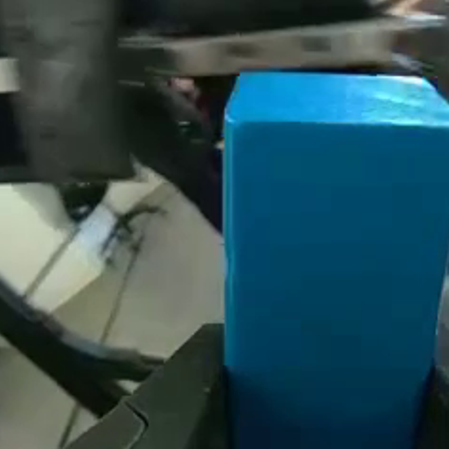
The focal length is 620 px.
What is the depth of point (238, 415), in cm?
9.1
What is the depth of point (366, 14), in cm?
17.2
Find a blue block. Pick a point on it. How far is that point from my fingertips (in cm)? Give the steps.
Where the fingertips would meet: at (325, 352), depth: about 10.9 cm
Blue block: at (343, 143), depth: about 7.7 cm
Ahead = object depth - fingertip depth = 7.7 - 10.9 = -3.2 cm
Right of the fingertips: about -0.1 cm
Down from the fingertips: about -3.1 cm
Total distance = sqrt(ahead^2 + right^2 + down^2) = sqrt((-3.2)^2 + (-0.1)^2 + (-3.1)^2) = 4.5 cm
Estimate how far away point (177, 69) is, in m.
0.173
